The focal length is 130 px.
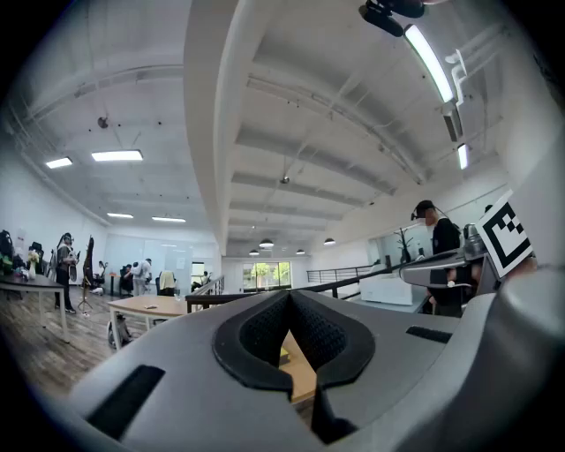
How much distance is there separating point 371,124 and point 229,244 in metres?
7.01

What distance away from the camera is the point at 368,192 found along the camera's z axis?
184.83 inches

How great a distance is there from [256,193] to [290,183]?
1.25 m

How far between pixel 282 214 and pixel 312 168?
262.7cm

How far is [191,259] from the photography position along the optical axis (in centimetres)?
487.3

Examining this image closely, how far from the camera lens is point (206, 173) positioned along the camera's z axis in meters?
1.20

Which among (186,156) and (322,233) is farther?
(322,233)

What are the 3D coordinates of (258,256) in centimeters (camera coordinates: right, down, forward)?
(-134.8, 159.0, 647.9)

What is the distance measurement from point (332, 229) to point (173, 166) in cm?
703.3

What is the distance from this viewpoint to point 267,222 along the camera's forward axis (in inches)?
249.99

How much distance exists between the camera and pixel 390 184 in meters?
3.99

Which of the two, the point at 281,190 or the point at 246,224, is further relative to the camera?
the point at 246,224

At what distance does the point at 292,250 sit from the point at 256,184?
4315 millimetres

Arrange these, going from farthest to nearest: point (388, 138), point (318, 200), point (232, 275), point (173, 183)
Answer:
point (232, 275) → point (318, 200) → point (173, 183) → point (388, 138)

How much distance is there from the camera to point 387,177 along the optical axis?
3.67 meters

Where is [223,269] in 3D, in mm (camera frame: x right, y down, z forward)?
(-3019, 2220, 6043)

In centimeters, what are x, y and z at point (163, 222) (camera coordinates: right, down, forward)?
(-511.0, -7.2, 448.5)

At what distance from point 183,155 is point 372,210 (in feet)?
22.57

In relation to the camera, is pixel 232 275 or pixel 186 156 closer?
pixel 186 156

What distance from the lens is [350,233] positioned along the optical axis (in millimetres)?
5985

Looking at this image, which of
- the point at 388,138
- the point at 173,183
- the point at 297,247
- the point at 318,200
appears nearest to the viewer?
the point at 388,138

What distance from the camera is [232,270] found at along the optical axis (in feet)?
20.17

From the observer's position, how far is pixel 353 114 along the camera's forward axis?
1.67 meters
